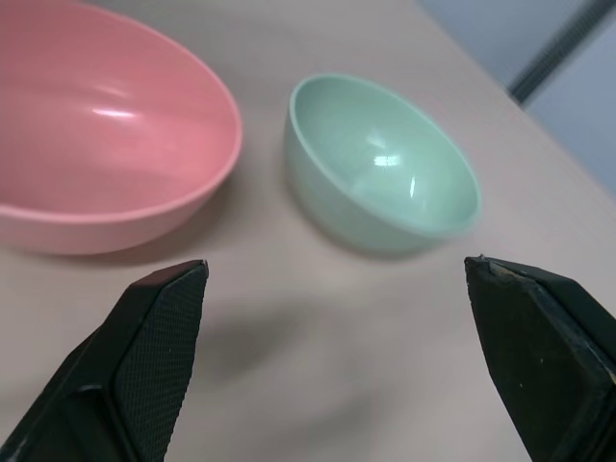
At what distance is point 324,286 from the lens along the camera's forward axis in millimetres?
220

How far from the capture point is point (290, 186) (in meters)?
0.257

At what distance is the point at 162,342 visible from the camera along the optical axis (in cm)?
7.2

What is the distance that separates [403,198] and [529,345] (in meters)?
0.224

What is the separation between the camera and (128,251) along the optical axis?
0.180m

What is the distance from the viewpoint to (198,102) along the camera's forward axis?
0.717 ft

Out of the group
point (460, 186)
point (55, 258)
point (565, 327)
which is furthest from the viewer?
point (460, 186)

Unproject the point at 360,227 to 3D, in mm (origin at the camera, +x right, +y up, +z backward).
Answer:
(31, 2, -208)

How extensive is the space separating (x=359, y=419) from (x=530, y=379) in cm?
12.8

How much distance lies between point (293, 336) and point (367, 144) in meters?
0.162

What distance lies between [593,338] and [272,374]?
0.138 m

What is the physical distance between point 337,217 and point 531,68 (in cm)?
64.4

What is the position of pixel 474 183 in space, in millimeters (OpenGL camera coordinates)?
(122, 34, -268)

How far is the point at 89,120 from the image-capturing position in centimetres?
21.8

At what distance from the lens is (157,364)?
70 mm

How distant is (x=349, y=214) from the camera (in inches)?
7.94

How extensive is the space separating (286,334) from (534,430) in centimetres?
13.3

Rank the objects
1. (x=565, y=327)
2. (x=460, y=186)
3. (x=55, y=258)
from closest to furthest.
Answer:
(x=565, y=327) → (x=55, y=258) → (x=460, y=186)

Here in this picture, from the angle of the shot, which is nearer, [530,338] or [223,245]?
[530,338]

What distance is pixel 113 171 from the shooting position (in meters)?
0.207

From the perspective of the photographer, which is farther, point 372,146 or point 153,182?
point 372,146

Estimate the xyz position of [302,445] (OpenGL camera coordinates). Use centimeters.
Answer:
(0.0, -9.2, -16.2)

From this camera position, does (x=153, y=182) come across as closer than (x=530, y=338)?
No
